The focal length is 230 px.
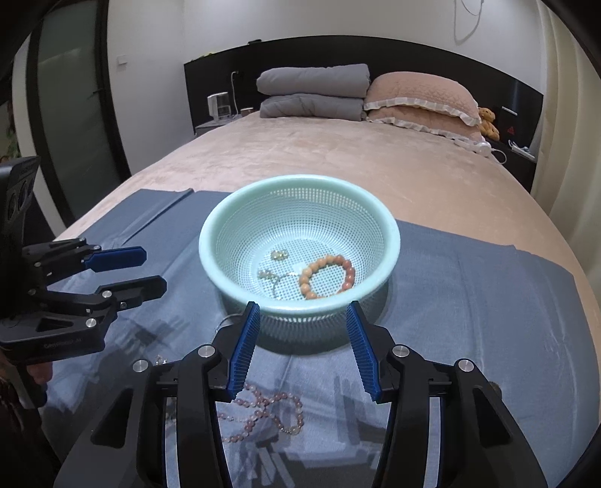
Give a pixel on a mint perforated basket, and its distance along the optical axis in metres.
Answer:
(391, 240), 0.215 metres

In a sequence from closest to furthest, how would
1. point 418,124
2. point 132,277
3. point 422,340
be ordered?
point 422,340 < point 132,277 < point 418,124

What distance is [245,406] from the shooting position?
0.174 meters

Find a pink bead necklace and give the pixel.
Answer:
(271, 413)

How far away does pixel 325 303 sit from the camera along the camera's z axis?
0.552 ft

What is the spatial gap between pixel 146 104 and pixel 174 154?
48.16 inches

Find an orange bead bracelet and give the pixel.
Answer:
[327,276]

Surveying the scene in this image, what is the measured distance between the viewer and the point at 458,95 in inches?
31.08

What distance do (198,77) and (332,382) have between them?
7.722 ft

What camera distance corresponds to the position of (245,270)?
0.948 feet

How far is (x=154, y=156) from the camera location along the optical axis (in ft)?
5.256

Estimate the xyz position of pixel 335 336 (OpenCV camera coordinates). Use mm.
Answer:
(37, 89, 224)

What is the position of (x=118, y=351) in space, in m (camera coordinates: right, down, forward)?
(-0.222, 0.125, 0.200)

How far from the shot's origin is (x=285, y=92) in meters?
1.092

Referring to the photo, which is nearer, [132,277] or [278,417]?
[278,417]

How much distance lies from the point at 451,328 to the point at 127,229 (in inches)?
22.70

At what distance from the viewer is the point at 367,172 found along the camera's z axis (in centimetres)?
51.8

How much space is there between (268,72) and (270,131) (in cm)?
55.6

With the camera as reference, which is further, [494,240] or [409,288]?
[494,240]

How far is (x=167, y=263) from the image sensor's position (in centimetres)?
31.0
